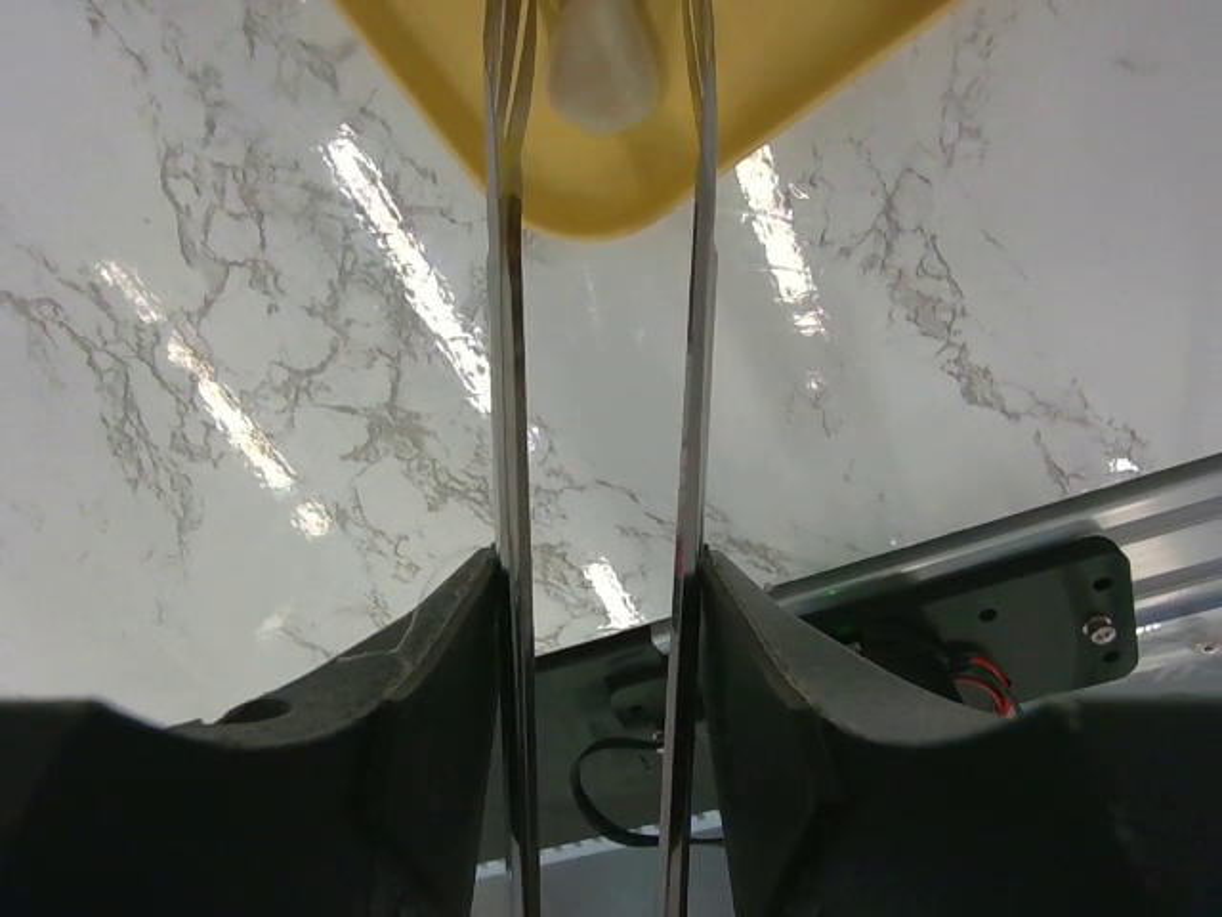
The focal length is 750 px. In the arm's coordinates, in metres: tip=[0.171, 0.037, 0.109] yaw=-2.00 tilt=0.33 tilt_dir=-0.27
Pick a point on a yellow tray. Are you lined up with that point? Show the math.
Yellow tray: pixel (787, 52)
Where the gripper would land: (616, 361)
Gap right in the image ~ 0.043 m
Gap up in the image ~ 0.087 m
Image right, in the arm's axes = (cos(yaw), sin(yaw)) = (cos(-2.00), sin(-2.00)) = (-0.416, -0.909)
Image up, in the arm's axes = (-sin(yaw), cos(yaw)) = (0.909, -0.416)
Move = gap right * image right + gap up * image up = 0.043 * (-0.416, -0.909) + 0.087 * (0.909, -0.416) = (0.061, -0.075) m
Goal = tip + move = (0.171, 0.037) + (0.061, -0.075) = (0.232, -0.038) m
Distance to move = sqrt(0.061**2 + (-0.075)**2) = 0.097 m
Lined up (within 0.02 m)? 0.097 >= 0.02, so no
